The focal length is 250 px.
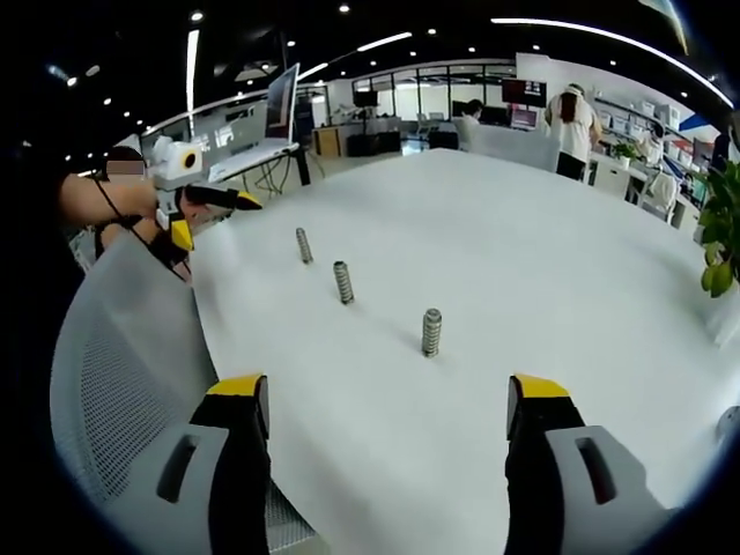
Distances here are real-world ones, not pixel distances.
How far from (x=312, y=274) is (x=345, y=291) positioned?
0.305 feet

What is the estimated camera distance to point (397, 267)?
350 mm

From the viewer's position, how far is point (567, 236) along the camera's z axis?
15.33 inches

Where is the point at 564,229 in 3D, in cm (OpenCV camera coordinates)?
(39.7, -9.5, 41.4)

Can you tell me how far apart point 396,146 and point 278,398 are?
559.7 cm

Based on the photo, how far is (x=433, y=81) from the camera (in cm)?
453.1

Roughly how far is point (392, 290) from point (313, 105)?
6.418 meters

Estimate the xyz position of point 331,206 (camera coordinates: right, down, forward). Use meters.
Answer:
(-0.120, -0.164, 0.575)

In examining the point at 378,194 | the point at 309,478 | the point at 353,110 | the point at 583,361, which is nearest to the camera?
the point at 309,478

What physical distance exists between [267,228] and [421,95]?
6260 millimetres

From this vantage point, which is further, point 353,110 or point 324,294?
point 353,110

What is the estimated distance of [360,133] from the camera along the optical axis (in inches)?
187.28

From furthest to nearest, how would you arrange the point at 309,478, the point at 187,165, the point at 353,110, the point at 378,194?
the point at 353,110 → the point at 378,194 → the point at 187,165 → the point at 309,478

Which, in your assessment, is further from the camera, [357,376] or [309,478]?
[357,376]

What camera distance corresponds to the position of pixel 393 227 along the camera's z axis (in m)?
0.455

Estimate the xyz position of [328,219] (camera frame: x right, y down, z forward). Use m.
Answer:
(-0.110, -0.117, 0.509)

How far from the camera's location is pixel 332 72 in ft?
15.399

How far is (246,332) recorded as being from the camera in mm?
269

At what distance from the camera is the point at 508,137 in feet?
2.998

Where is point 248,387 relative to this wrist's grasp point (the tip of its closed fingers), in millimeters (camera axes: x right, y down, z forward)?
(-49, -23, -58)

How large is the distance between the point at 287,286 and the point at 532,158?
3.659ft

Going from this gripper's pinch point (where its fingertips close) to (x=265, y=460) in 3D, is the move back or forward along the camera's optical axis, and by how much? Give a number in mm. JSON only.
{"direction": "back", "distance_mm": 72}

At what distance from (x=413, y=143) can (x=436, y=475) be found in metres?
5.802

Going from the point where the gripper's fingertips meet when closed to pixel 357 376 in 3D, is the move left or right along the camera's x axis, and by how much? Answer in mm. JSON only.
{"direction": "left", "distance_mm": 26}

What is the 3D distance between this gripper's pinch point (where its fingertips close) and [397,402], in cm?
8.6

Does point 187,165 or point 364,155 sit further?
point 364,155

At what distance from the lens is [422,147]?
15.734 ft
